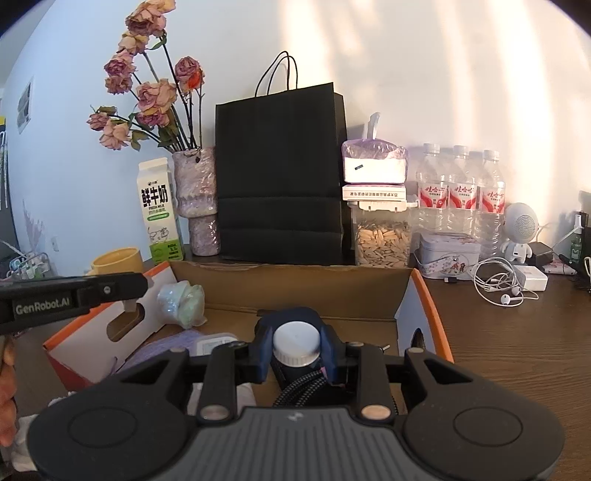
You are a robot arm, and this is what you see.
- How far is point <384, 238> located from point <345, 124>?
A) 351mm
B) 150mm
C) 536mm
D) 230mm
- D) 230mm
- Of point <161, 298> and point <442, 289>, which one is farther from the camera?
A) point <161, 298>
B) point <442, 289>
- B) point <442, 289>
- what is distance of point <118, 185> to the camera
A) 399mm
B) 781mm
- B) 781mm
- Find the distance between point <211, 64> and the camera.
A) 529mm
B) 256mm
- A) 529mm
